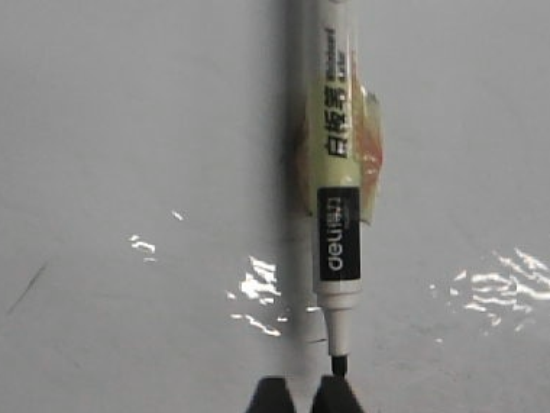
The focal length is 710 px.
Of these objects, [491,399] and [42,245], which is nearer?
[42,245]

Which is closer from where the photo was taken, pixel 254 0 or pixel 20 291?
pixel 20 291

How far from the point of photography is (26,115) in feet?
0.69

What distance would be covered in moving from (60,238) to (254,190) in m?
0.06

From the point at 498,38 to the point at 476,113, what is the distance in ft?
0.09

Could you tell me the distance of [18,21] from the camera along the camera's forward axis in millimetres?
210

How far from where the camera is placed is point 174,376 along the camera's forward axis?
0.22 meters

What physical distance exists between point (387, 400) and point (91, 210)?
0.12 metres

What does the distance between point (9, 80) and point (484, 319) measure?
6.82 inches

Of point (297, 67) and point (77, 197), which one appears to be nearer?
point (77, 197)

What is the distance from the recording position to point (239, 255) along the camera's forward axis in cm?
22.9

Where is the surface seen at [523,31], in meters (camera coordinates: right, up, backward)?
(0.090, 0.063, -0.258)

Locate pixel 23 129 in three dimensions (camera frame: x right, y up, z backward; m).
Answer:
(-0.072, 0.022, -0.210)

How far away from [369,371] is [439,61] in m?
0.11

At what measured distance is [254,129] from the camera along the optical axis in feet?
0.76

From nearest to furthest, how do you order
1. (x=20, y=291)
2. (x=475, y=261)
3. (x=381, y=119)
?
(x=20, y=291)
(x=381, y=119)
(x=475, y=261)

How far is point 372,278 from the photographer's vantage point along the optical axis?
0.792ft

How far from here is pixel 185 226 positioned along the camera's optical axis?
0.734 ft

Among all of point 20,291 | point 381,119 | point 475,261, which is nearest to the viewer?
point 20,291

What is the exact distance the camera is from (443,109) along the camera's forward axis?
0.25 meters

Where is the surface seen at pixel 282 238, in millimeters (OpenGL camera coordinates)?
(3, -10, -233)

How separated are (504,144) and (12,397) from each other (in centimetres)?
18.2

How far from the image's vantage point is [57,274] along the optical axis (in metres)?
0.21
